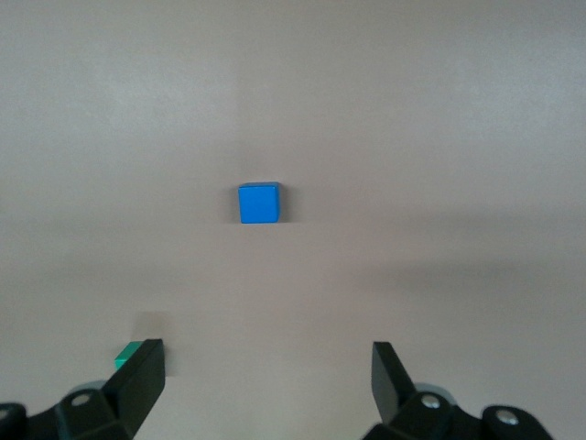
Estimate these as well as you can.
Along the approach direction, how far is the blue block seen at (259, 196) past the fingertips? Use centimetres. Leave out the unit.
31.5
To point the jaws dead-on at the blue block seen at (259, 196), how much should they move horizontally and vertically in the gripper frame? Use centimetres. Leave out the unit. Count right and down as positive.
-3.4, -5.6
